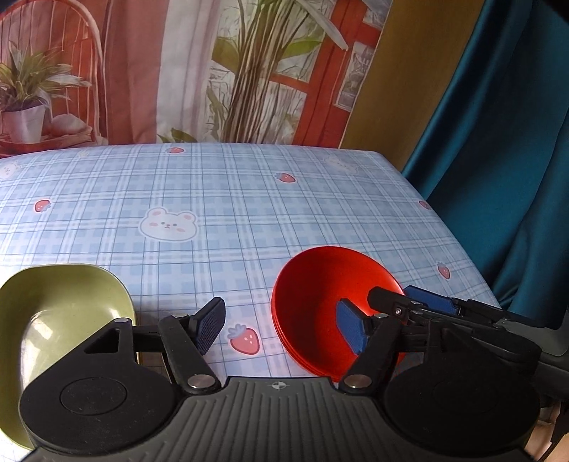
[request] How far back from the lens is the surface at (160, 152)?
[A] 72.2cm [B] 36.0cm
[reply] B
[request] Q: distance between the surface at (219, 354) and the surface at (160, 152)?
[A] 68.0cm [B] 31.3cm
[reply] B
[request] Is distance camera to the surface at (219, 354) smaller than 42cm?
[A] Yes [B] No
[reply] A
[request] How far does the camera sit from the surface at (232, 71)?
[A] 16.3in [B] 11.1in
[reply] A
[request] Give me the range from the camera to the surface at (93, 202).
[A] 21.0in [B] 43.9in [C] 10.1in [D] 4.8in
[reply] C
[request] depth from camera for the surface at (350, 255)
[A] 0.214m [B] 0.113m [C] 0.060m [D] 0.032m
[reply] A
